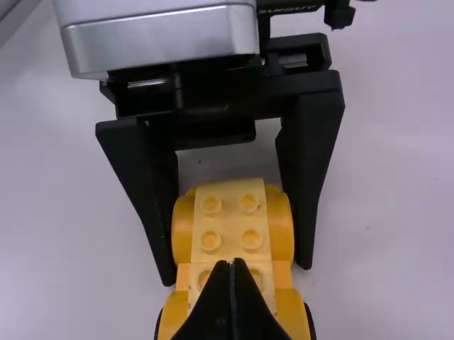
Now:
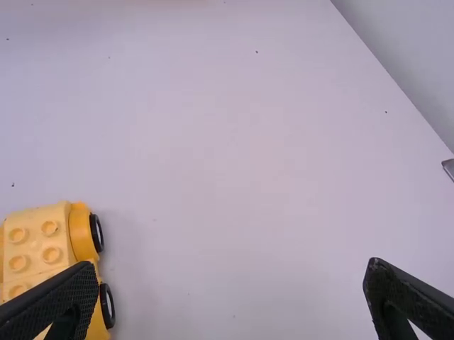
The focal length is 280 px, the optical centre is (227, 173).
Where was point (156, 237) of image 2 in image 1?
[367, 253]
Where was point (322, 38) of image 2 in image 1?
out of view
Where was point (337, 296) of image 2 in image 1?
out of view
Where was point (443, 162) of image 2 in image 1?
out of view
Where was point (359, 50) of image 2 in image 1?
out of view
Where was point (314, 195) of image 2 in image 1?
out of view
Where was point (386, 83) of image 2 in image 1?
out of view
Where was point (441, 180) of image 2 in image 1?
out of view
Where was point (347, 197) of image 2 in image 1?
out of view
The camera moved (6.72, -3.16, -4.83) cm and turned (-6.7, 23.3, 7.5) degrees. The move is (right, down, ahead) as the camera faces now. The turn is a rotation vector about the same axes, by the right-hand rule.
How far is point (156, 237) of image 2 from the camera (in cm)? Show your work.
Same point in image 1: (367, 253)
Lens distortion: small
Corrected for the turn = (367, 253) rotated by (6.7, -23.3, -7.5) degrees = (247, 202)
Parallax in x = 247 - 156 = 91 px
Pixels from centre = 247 - 227 = 20 px
Depth = (focal length * move right - pixels from centre * move ahead) / parallax = (280 * 6.72 - 20 * (-4.83)) / 91 = (1881.6 - (-96.6)) / 91 = 1978.2 / 91 = 21.7 cm
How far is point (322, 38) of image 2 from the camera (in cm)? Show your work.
Same point in image 1: out of view, so can't triangulate
Depth: about 39.2 cm
